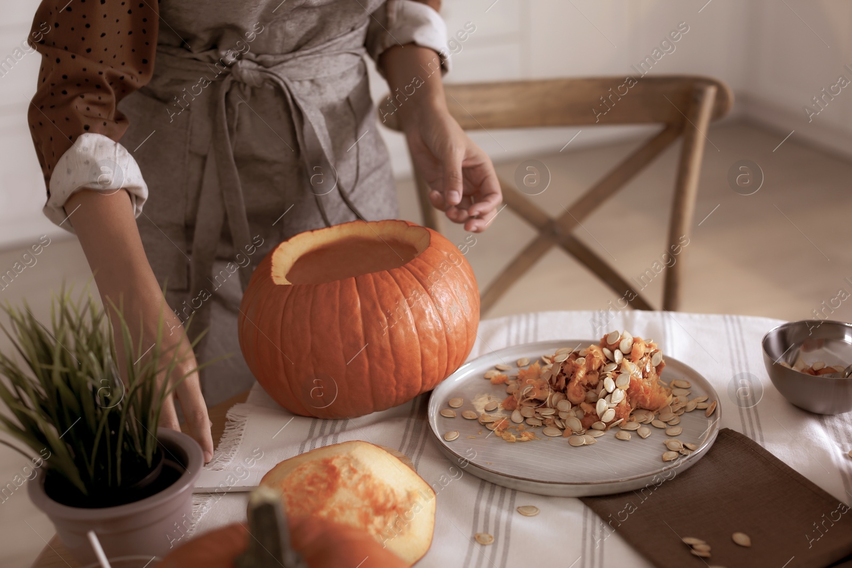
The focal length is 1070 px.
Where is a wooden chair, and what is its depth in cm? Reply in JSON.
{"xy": [579, 109], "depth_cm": 156.1}
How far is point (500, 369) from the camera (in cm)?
113.5
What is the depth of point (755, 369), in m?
1.125
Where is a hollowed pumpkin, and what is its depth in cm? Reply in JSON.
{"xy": [358, 318], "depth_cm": 107.0}
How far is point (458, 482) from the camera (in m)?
1.008
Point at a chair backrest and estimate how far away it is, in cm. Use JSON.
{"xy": [573, 101], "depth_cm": 155.9}
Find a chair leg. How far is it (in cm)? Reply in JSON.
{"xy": [687, 186], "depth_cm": 150.1}
